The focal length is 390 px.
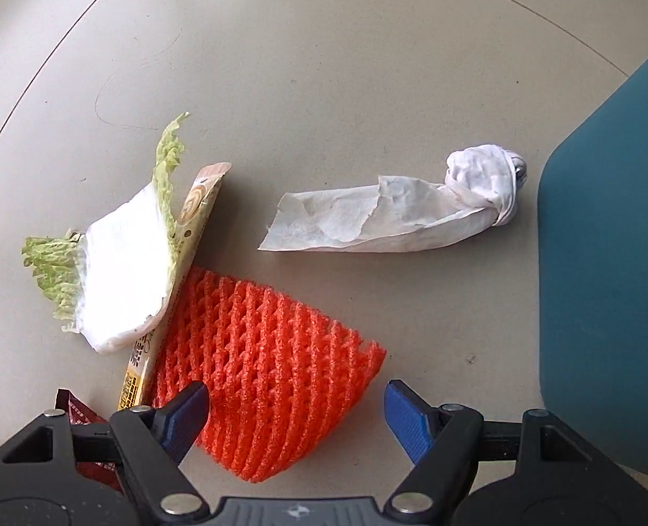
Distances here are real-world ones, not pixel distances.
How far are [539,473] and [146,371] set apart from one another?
15.6 cm

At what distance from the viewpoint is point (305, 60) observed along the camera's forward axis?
21.6 centimetres

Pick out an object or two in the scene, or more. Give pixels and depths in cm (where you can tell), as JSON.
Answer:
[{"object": "dark red packet", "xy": [78, 412], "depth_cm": 16.0}, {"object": "orange foam net", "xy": [270, 375]}, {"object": "cabbage leaf", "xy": [117, 270], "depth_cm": 16.9}, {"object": "tissue", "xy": [386, 215], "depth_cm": 17.4}, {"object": "yellow wrapper", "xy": [175, 286], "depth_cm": 15.8}, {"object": "teal bin", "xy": [643, 270]}]

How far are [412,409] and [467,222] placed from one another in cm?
10.2

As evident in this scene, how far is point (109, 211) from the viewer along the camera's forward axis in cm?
19.1

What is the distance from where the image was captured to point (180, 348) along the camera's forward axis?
0.154m

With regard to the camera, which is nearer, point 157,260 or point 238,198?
point 157,260

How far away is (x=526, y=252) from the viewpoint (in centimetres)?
20.3

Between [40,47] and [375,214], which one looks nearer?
[375,214]

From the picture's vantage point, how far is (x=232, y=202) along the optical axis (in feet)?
0.643

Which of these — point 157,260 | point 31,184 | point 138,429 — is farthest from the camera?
point 31,184

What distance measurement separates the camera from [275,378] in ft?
0.466

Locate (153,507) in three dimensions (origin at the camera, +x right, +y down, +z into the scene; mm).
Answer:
(-29, 41, 53)

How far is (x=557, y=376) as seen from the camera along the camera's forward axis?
0.171 meters

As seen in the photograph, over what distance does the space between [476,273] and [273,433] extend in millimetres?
131

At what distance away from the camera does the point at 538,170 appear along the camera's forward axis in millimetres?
214

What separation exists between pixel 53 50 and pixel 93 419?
26.2 centimetres

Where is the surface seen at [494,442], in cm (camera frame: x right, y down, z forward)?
(4.5, 4.5, 8.7)
